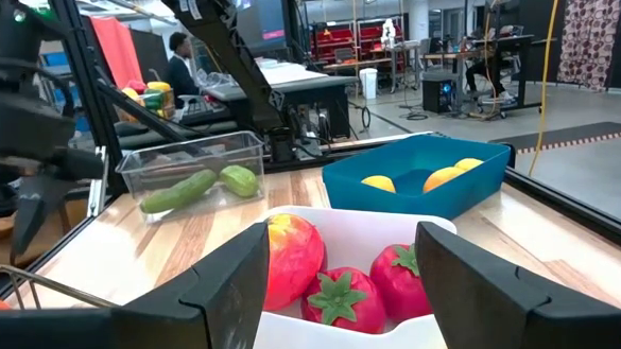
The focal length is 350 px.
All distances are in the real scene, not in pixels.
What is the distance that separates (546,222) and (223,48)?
533mm

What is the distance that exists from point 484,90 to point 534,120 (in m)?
0.71

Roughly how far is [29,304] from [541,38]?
5.02m

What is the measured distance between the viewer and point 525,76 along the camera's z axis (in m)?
4.03

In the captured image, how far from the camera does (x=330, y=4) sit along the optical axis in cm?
448.8

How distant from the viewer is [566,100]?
4.63 m

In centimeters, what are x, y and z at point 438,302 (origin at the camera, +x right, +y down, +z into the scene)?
(3.4, 3.4, 9.0)

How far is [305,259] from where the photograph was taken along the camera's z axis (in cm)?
30.1

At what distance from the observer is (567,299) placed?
61mm

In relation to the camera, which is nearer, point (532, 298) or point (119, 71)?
point (532, 298)

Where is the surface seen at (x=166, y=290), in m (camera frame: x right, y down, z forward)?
(-0.027, 0.022, 0.065)

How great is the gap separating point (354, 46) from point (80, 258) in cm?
460.1

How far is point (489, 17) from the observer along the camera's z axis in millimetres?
3988

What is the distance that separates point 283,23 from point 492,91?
3.92 m

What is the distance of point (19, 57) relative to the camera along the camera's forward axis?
274 millimetres

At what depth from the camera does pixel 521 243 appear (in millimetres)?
407

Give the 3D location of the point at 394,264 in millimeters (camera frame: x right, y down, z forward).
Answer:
(69, 75, 287)

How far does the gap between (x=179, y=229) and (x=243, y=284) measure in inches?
20.26

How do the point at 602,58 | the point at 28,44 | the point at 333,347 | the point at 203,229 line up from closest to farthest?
the point at 333,347
the point at 28,44
the point at 203,229
the point at 602,58

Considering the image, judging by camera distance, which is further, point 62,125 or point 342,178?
point 342,178

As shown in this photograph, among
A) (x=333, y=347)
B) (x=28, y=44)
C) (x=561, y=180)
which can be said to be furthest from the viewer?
(x=561, y=180)

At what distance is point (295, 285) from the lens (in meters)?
0.30

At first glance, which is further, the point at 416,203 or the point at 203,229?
the point at 203,229
